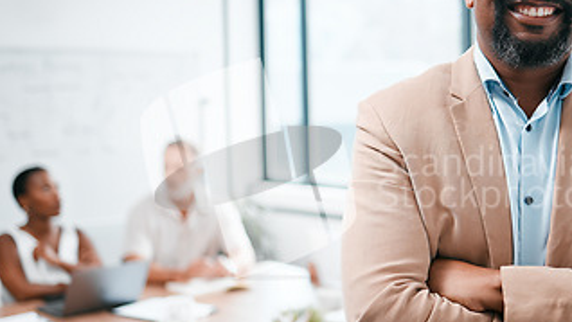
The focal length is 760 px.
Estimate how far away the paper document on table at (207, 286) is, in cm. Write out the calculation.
Edge pixels: (169, 292), (243, 280)
Real span ≈ 35.6 cm
Span in pixels = √((243 - 169)² + (292 - 280)²) = 75 px
Distance = focal length × real span / span in pixels = 760 × 35.6 / 75 = 360.7 cm
